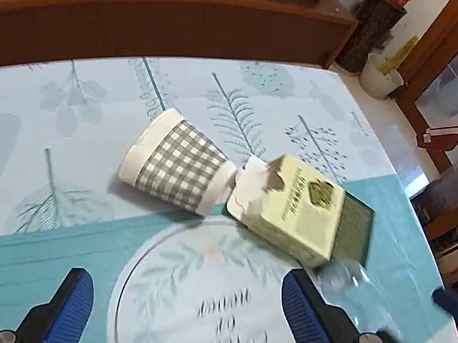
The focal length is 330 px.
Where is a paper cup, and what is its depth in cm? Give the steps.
Pixel: (174, 162)
Edge pixels: (139, 137), (219, 200)
Span in the image = sqrt((219 - 139)^2 + (200 - 137)^2) = 102 px
Physical span: about 8.6 cm
Depth = focal length * physical span / span in the image = 330 * 8.6 / 102 = 27.8 cm
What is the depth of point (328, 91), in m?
0.468
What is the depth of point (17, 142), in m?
0.299
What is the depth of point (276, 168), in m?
0.323
